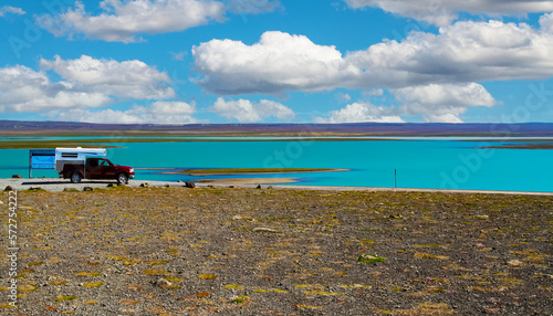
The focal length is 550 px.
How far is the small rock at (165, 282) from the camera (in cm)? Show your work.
Edge pixels: (155, 281), (172, 284)
True size ≈ 33.1 cm
Apparent size = √((172 − 155)² + (284 − 281)²) = 17 px
Distance = focal length × true size ÷ apparent size = 550 × 33.1 ÷ 17 = 1070.9 cm
